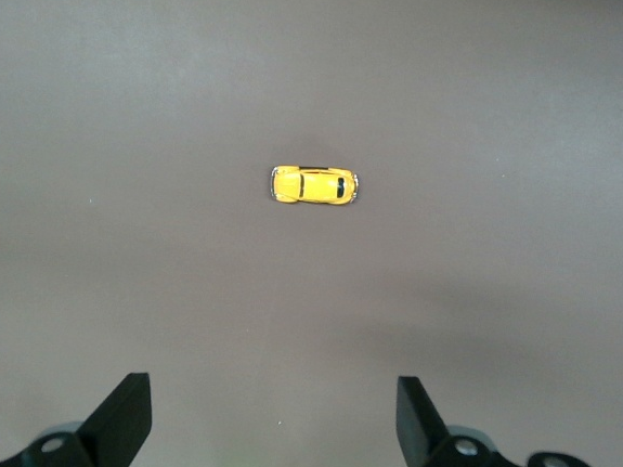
- distance camera to the point at (419, 63) (millimeters): 531
- the point at (591, 122) depth (millimeters): 543
- the point at (144, 80) camera range (millimeters): 538
- lens-to-point at (309, 364) distance (millimeters): 613
